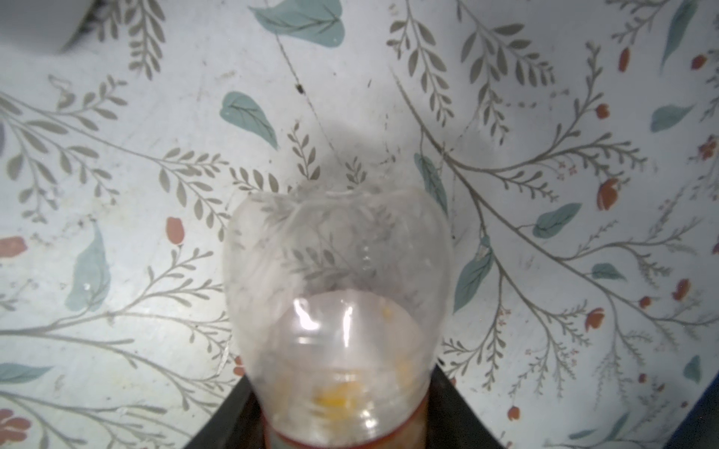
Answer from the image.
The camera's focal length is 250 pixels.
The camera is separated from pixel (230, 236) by 10cm.
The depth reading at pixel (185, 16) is 8cm.
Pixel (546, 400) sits 16cm from the camera.
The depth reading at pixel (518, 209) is 13cm.
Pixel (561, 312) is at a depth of 15cm.
